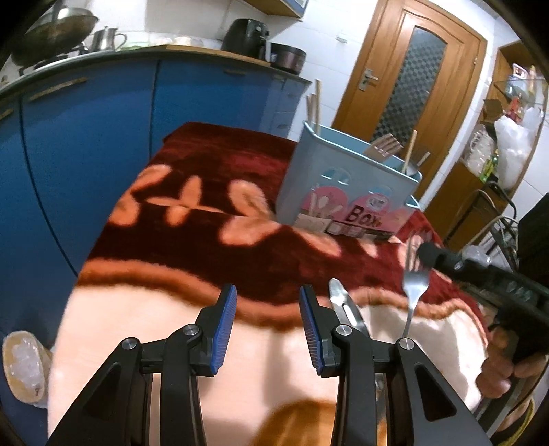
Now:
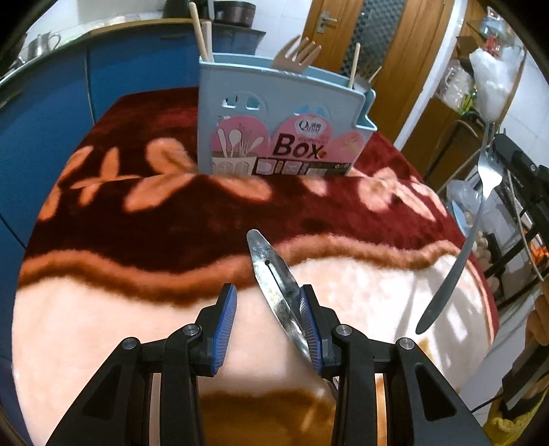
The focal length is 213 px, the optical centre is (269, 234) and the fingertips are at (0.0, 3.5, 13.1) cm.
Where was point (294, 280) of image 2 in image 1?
[363, 321]
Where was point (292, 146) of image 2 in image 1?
[360, 216]
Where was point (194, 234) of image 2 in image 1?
[288, 275]
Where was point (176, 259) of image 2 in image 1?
[273, 293]
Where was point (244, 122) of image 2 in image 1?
[334, 192]
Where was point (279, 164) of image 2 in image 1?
[346, 228]
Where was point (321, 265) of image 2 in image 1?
[375, 311]
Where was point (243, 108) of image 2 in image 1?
[336, 181]
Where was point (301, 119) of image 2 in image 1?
[373, 197]
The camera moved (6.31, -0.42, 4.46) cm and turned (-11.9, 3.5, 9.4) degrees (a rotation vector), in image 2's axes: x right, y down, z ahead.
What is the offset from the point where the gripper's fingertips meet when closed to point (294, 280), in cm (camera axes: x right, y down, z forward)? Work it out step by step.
Match in image 1: (363, 321)
Lens distortion: too large to triangulate
Depth by eye ≈ 13.9 cm
Right of the camera = (x − centre x) × depth ÷ focal length = (294 − 269) × 13.9 ÷ 213 = 1.6 cm
Down from the camera = (y − centre y) × depth ÷ focal length = (280 − 234) × 13.9 ÷ 213 = 3.0 cm
From the fingertips = (right, down, depth) − fingertips = (1.6, 3.0, 13.9) − (0.0, 3.5, 13.1) = (1.6, -0.5, 0.8) cm
Would the fingertips close on that exact spot? maybe
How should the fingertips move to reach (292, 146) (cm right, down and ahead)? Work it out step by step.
Match in image 1: (360, 216)
Lens distortion: too large to triangulate
Depth by eye ≈ 18.7 cm
Right of the camera ≈ 2.2 cm
Down from the camera ≈ -8.3 cm
From the fingertips = (right, down, depth) − fingertips = (2.2, -8.3, 18.7) − (0.0, 3.5, 13.1) = (2.2, -11.8, 5.6) cm
Would the fingertips close on that exact spot? no
